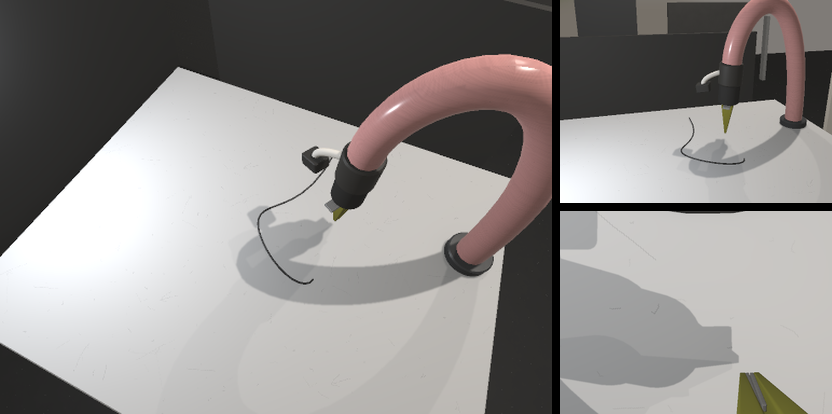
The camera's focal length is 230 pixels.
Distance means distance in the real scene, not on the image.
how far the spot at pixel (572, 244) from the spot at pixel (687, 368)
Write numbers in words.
Eleven centimetres.
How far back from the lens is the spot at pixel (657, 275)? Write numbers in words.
Sixteen centimetres.
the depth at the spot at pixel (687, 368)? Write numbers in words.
Seventeen centimetres.
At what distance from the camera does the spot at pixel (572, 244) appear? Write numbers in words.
Fifteen centimetres.
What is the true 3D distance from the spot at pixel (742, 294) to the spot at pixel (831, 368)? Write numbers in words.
Eight centimetres.
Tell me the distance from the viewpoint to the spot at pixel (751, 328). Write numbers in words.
Sixteen centimetres.
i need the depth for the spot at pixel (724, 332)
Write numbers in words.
Sixteen centimetres.
